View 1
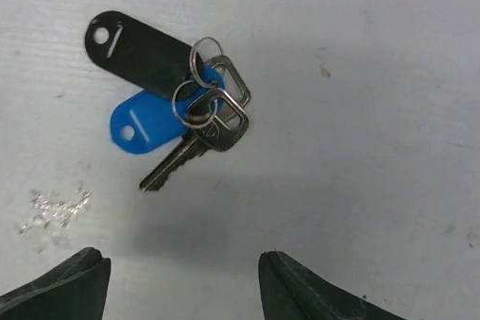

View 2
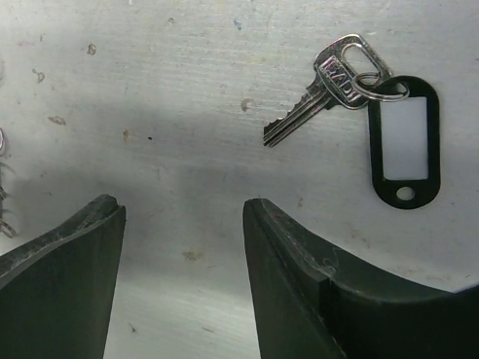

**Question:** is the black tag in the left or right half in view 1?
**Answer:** left

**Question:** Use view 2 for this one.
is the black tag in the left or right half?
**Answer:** right

